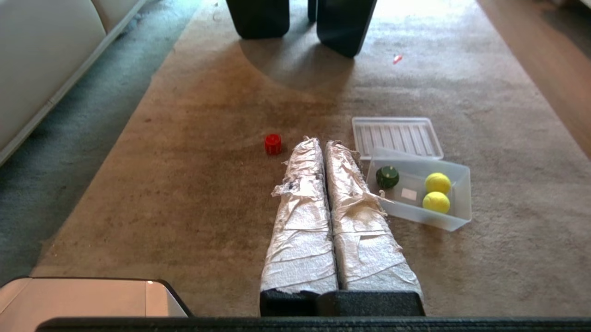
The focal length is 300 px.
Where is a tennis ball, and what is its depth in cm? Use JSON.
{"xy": [437, 183], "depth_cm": 80.6}
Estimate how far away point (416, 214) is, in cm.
76.5
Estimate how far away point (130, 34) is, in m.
1.40
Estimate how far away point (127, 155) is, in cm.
94.3
